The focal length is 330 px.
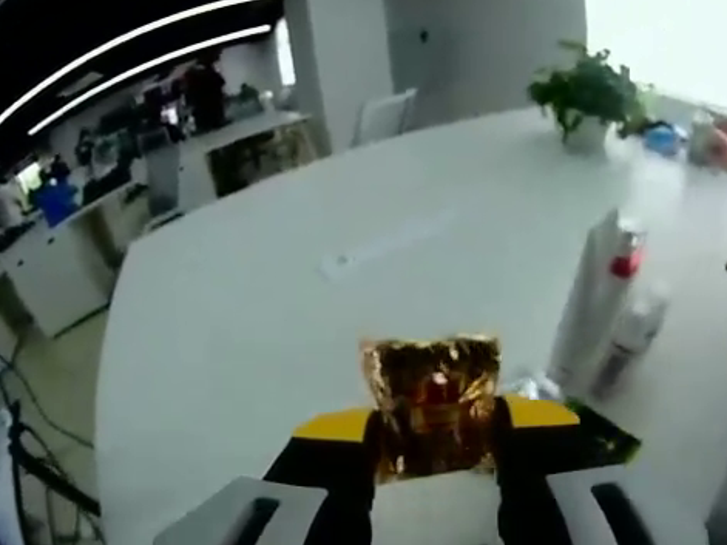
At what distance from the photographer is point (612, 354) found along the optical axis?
21.3 cm

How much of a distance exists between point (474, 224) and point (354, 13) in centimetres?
266.9

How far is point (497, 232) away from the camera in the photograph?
0.518 meters

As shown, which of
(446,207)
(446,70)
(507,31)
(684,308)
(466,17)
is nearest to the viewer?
(684,308)

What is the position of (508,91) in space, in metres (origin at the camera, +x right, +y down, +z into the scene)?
(1.210, -1.564, 2.323)

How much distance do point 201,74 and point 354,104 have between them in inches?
87.63

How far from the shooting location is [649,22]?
3.269 feet

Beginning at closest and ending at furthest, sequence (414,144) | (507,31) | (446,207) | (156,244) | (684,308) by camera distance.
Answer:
1. (684,308)
2. (446,207)
3. (156,244)
4. (414,144)
5. (507,31)

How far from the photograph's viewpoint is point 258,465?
0.280 meters

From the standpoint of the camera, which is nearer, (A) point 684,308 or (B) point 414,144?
(A) point 684,308

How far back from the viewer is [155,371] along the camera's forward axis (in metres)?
0.405

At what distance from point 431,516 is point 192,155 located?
2321mm

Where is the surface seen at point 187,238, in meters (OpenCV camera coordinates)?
(-0.453, -0.077, 0.750)

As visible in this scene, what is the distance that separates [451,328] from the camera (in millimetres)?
377

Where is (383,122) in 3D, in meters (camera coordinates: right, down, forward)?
(0.066, -0.594, 1.213)

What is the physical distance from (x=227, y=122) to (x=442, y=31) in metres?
2.425

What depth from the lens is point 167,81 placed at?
11.390 ft

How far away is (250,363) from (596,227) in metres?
0.398

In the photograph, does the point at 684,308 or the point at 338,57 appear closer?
the point at 684,308

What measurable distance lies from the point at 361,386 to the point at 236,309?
0.253 metres

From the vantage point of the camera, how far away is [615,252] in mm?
211

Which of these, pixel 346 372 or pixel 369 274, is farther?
pixel 369 274

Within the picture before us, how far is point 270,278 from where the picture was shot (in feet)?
1.762
